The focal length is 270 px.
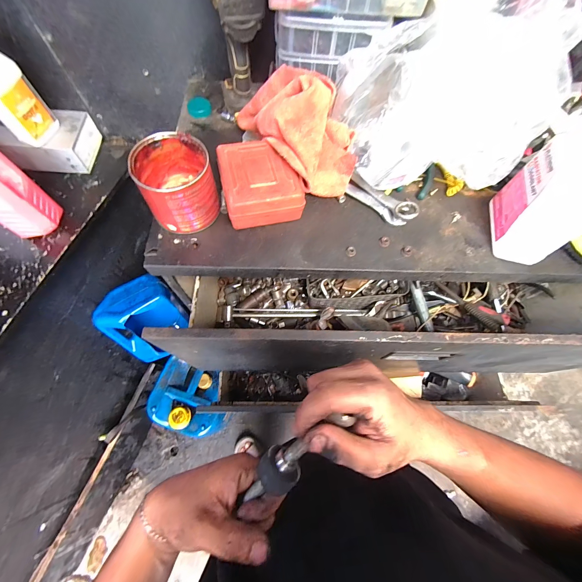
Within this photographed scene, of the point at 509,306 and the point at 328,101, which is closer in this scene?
the point at 328,101

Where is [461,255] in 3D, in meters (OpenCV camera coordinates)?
(0.269, -0.055, 0.428)

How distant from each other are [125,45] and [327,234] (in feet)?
1.832

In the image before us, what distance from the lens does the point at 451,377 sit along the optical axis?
0.829 m

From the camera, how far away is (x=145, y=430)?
1207mm

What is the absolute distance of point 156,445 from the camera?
122.5 cm

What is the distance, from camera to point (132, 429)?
1.112 m

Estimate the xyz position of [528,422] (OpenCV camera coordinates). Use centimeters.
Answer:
(122.6, 67.9, 140.4)

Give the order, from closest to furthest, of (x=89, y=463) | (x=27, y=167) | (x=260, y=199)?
(x=260, y=199) < (x=27, y=167) < (x=89, y=463)

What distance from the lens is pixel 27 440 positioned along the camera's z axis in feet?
2.341

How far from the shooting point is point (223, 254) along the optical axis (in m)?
0.407

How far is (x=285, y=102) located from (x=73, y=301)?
734 mm

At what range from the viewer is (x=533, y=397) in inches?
56.14

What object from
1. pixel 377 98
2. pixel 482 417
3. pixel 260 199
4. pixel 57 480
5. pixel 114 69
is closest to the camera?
pixel 260 199

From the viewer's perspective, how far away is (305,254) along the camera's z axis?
0.411 metres

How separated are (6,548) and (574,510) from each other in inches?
49.67

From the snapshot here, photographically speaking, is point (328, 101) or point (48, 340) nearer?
point (328, 101)

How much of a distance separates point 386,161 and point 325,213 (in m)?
0.116

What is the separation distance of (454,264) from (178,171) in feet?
1.499

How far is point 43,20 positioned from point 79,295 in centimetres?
58.1

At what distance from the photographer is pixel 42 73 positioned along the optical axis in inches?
23.34

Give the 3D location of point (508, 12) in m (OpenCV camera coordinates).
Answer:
(0.243, -0.312, 0.304)

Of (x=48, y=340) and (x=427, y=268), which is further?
(x=48, y=340)
